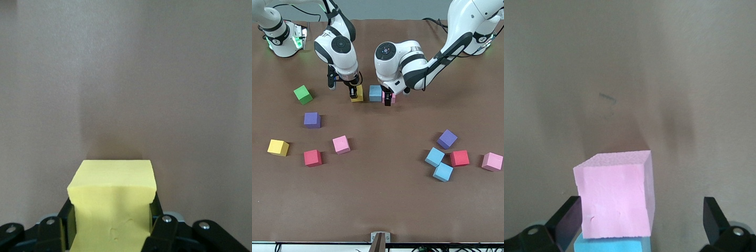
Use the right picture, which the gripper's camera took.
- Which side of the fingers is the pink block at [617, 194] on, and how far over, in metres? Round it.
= left 0.02
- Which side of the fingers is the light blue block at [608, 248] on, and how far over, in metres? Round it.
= left 0.03
